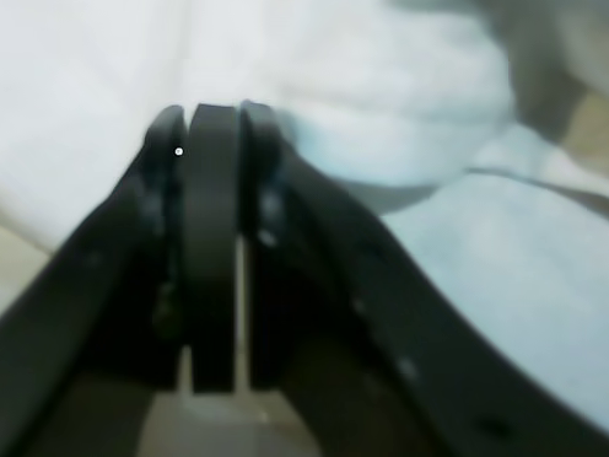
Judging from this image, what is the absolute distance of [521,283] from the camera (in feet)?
0.431

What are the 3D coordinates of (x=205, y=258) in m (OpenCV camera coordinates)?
(-0.013, 0.004, 0.090)

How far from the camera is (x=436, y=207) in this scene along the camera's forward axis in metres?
0.131

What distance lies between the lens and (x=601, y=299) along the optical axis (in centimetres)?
13.2

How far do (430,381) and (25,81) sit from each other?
112mm

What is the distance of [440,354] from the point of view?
0.219ft

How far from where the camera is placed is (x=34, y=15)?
0.458 ft

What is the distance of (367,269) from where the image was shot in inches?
3.08

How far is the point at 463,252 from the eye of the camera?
13.1 cm

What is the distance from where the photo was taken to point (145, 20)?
0.137 m

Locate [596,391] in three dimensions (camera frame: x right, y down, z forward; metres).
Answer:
(0.054, 0.030, 0.130)

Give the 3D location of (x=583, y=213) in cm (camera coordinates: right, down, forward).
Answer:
(5.4, -0.3, 13.3)

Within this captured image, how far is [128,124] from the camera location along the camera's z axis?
0.135 metres
